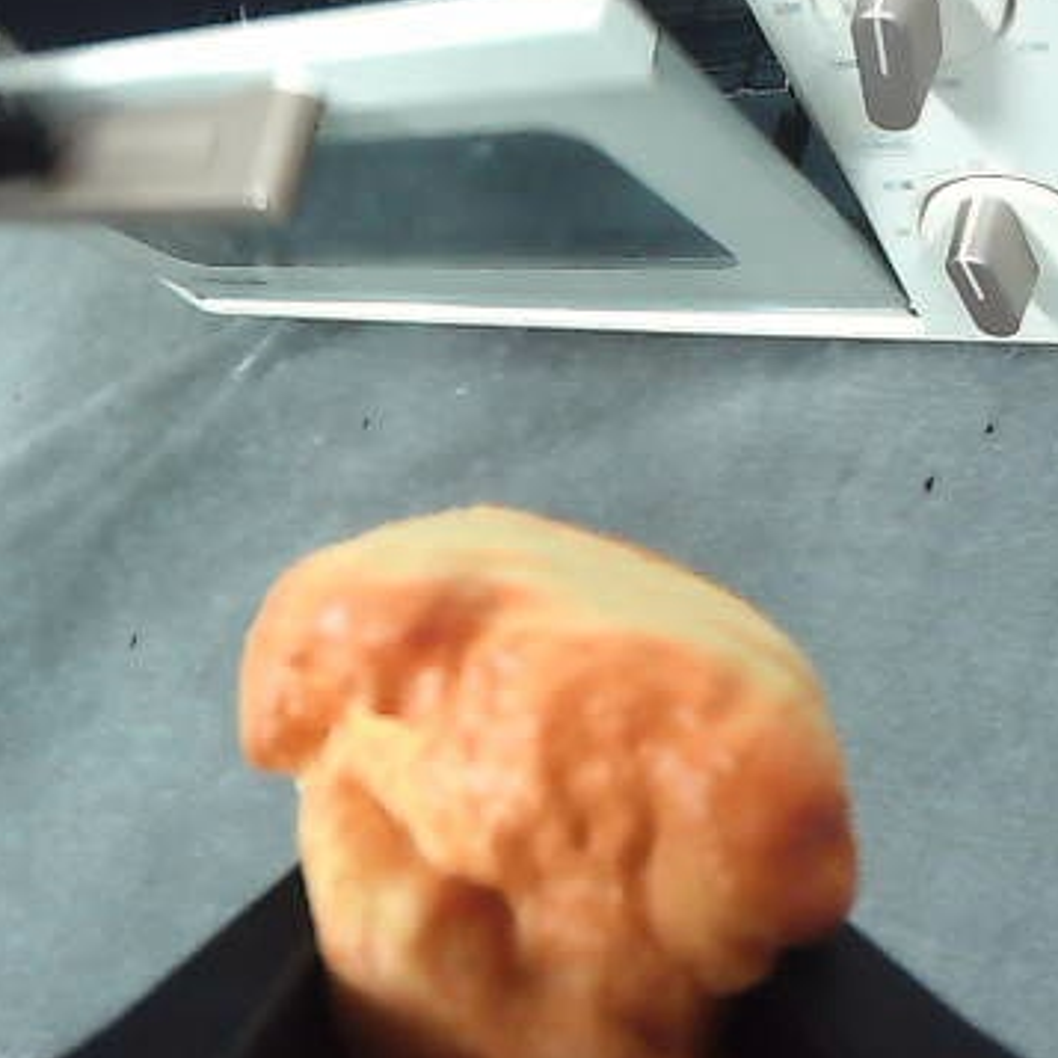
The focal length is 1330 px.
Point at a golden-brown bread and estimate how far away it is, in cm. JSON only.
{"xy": [558, 754], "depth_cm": 8.4}
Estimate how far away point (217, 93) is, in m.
0.312
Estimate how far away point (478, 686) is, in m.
0.088
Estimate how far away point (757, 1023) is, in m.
0.095
